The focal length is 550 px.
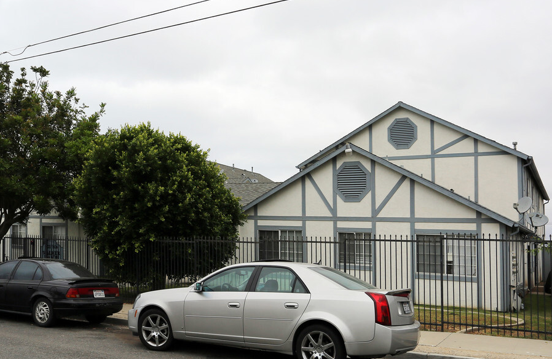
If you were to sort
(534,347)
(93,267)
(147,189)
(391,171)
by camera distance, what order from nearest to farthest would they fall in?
1. (534,347)
2. (147,189)
3. (391,171)
4. (93,267)

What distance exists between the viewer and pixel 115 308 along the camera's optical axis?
11.0m

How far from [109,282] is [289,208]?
8.50 metres

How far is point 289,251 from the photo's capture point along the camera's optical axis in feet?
60.1

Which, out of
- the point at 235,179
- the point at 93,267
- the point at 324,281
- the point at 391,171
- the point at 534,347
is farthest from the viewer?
the point at 235,179

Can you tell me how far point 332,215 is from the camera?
1804 cm

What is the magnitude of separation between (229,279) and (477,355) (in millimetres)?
3882

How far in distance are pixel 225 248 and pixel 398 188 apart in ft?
18.7

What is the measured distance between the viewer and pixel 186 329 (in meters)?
8.28

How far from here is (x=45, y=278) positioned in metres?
10.8

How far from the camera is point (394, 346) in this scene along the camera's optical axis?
692 centimetres

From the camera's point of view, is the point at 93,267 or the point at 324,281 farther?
the point at 93,267

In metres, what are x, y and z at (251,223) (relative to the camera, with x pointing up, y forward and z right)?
(-1.54, 19.28, -0.86)

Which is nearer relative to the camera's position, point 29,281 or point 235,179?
point 29,281

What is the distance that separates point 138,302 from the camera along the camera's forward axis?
8.84 meters

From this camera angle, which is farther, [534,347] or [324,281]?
[534,347]

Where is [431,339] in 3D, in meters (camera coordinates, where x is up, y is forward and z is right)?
(-2.77, 9.68, 2.70)

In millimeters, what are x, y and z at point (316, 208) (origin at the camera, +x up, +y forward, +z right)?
(-946, 18253, 1341)

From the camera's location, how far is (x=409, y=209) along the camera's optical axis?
1704 cm

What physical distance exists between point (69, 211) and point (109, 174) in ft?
21.7

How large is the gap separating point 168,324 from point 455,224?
10503 mm

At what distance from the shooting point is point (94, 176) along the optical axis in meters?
14.4

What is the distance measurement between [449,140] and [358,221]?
620 centimetres
